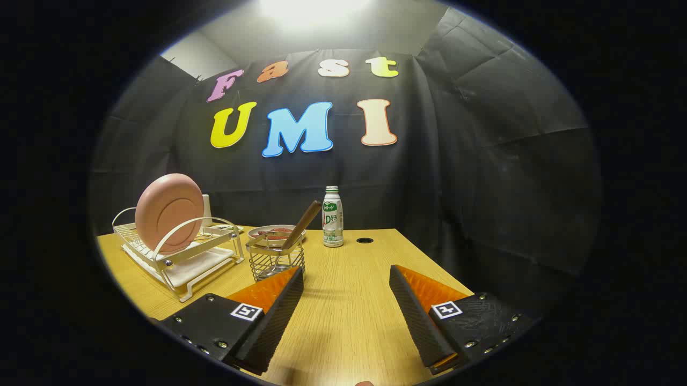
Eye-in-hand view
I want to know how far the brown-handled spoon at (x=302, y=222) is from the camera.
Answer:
~23.7 cm
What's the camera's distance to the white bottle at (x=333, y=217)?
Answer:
~51.9 cm
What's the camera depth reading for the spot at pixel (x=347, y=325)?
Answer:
~16.9 cm
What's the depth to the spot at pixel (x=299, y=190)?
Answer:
~78.3 cm
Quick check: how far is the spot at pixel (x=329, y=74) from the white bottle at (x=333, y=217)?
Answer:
~94.1 cm
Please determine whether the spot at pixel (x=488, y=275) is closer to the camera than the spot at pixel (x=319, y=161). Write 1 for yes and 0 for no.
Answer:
1
